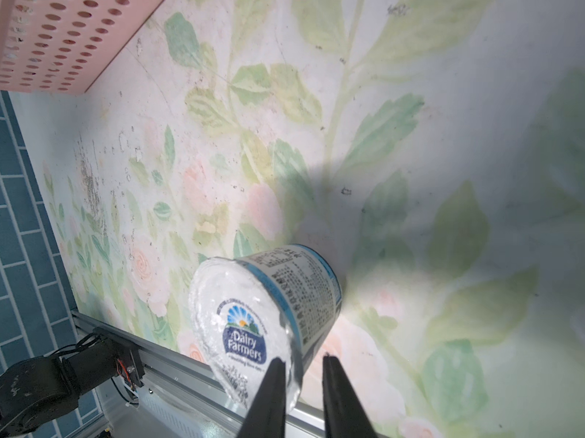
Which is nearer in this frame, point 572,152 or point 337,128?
point 572,152

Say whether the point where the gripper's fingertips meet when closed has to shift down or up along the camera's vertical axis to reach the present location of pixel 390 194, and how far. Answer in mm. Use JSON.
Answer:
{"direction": "up", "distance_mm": 65}

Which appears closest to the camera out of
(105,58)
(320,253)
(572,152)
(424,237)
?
(572,152)

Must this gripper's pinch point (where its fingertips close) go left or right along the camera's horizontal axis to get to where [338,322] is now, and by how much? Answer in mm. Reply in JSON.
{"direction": "right", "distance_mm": 27}

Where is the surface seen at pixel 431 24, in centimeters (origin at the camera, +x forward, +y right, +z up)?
(10.2, 5.7, 7.5)

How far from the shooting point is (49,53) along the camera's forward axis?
0.234 meters

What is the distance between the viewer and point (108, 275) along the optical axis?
413mm

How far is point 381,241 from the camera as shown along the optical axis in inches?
5.16

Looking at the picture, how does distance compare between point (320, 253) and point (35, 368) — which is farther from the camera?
point (35, 368)

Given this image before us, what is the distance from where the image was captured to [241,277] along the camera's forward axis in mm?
103

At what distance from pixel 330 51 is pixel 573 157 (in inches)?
4.25

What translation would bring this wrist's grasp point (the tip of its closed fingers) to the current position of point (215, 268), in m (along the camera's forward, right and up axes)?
(0.019, -0.038, 0.032)

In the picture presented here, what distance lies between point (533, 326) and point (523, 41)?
0.104 metres

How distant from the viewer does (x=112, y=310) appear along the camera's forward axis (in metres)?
0.439

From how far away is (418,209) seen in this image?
118 mm

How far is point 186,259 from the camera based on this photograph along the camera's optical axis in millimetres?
256

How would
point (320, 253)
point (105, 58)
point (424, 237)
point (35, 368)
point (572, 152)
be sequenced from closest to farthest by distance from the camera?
1. point (572, 152)
2. point (424, 237)
3. point (320, 253)
4. point (105, 58)
5. point (35, 368)

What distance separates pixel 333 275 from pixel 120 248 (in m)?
0.341

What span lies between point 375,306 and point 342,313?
0.023 m

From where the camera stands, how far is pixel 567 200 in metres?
0.088

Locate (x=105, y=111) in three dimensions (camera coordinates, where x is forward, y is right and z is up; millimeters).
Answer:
(298, -219, 117)

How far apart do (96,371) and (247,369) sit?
1.490 feet

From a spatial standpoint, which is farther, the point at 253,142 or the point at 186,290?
the point at 186,290

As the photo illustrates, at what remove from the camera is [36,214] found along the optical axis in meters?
0.615

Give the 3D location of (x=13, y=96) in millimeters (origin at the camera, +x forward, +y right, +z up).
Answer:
(529, -574, 235)

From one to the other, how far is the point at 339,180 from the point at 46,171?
63.5 centimetres

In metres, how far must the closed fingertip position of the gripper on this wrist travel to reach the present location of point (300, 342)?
0.008
